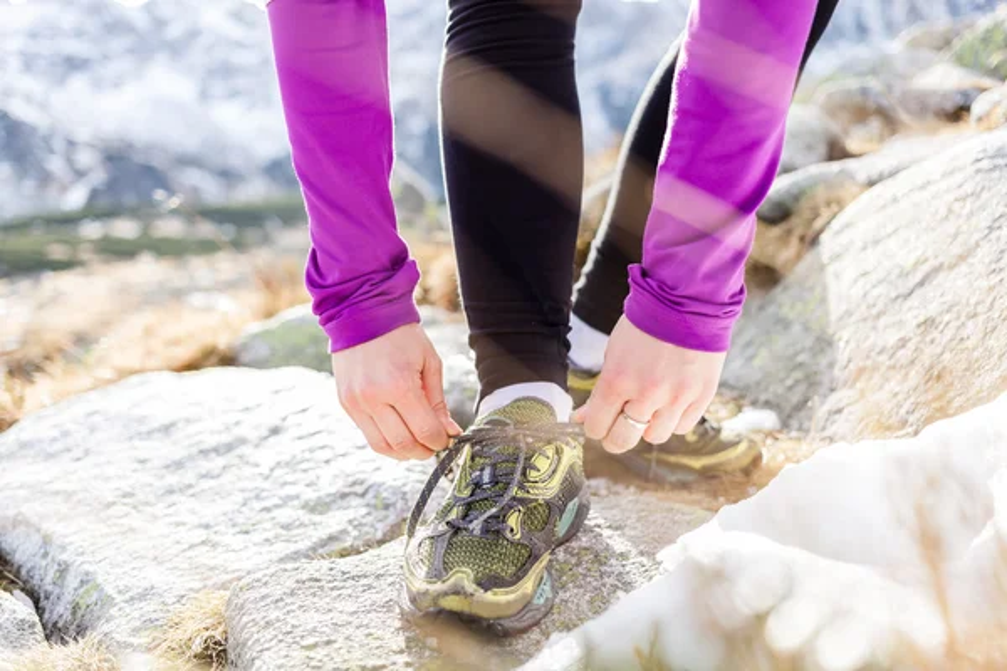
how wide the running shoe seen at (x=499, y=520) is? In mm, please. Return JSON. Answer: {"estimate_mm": 107}
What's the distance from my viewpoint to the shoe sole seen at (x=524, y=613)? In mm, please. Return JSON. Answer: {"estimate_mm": 780}
